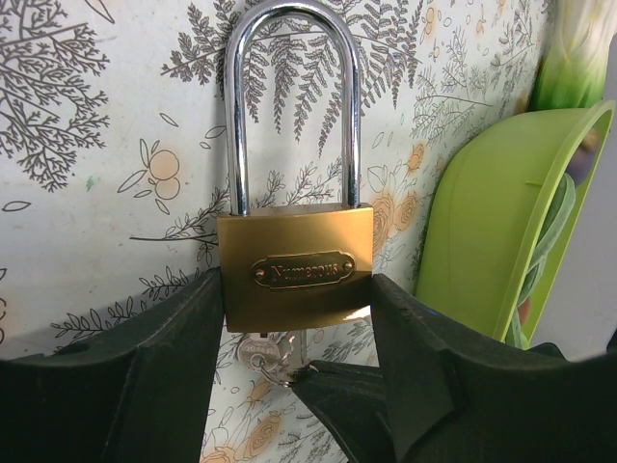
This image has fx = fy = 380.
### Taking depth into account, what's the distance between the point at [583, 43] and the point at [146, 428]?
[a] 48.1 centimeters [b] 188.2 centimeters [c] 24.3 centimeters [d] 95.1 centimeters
[a]

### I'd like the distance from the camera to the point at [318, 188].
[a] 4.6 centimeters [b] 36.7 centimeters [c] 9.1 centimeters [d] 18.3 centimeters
[d]

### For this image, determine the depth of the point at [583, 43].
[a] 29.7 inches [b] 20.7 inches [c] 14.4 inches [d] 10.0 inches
[c]

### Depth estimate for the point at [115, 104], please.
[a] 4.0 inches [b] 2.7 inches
[a]

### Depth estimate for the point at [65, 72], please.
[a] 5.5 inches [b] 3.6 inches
[b]

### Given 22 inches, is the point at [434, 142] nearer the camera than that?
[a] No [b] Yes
[b]

